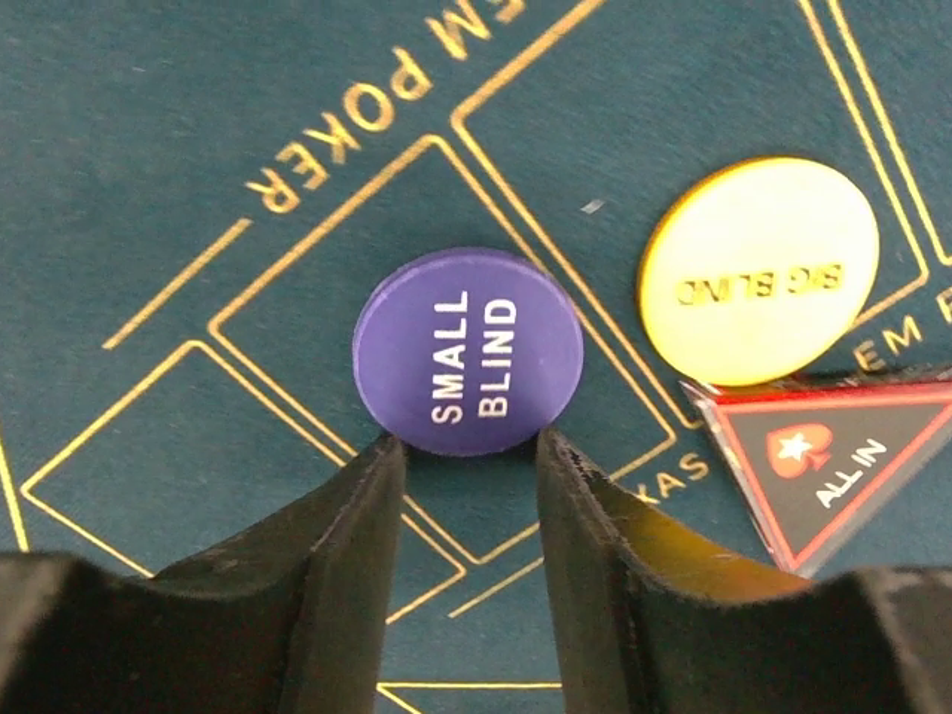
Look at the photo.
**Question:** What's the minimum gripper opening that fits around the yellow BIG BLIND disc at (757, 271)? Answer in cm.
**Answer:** It's about 4.8cm across.

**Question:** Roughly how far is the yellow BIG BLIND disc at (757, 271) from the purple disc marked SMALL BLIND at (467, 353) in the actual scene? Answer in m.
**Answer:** Just about 0.060m.

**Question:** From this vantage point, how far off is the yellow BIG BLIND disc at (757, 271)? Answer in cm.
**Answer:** Maybe 12.9cm.

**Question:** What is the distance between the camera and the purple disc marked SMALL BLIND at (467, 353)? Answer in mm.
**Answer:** Maybe 128mm.

